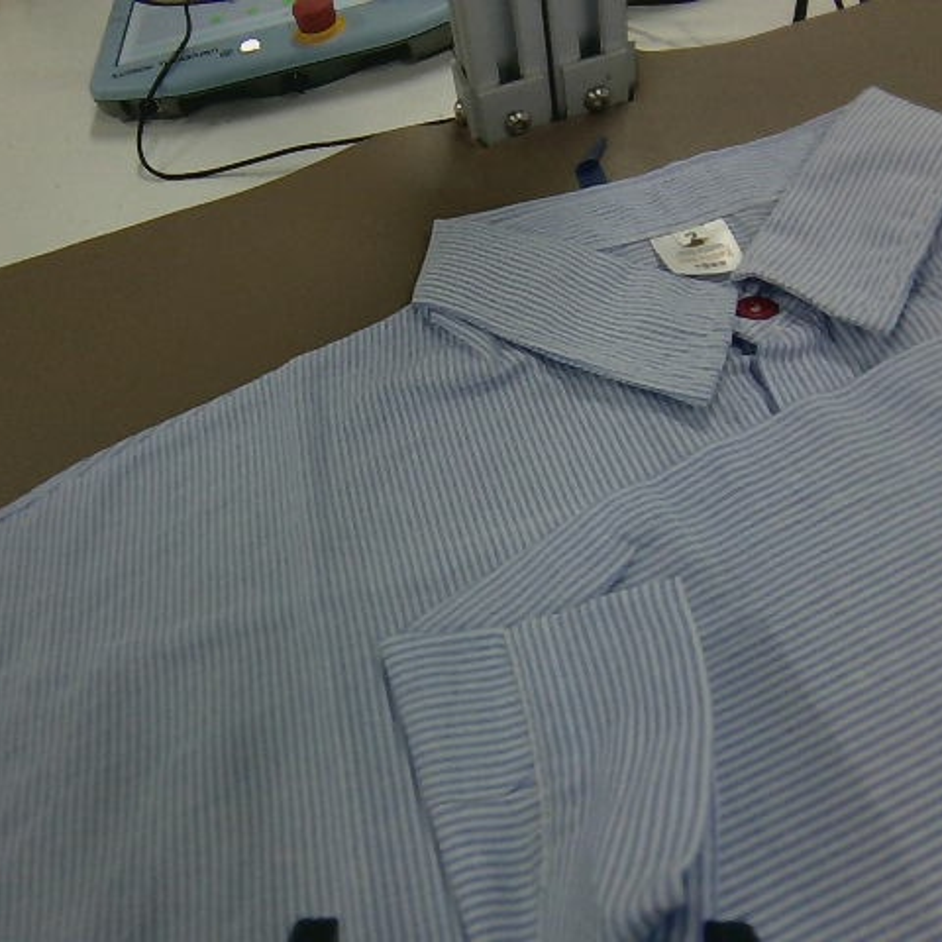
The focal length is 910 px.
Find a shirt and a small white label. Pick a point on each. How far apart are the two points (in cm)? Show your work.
Shirt: at (101, 721), depth ≈ 23.6 cm
Small white label: at (703, 250), depth ≈ 30.3 cm
Offset in the image plane ≈ 22.4 cm
Depth offset = 30.3 - 23.6 = 6.7 cm
Straight-line distance = √(offset in the image plane² + depth offset²) = √(22.4² + 6.7²) = 23.4 cm
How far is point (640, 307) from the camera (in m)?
0.288
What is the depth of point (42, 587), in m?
0.269
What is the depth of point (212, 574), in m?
0.261
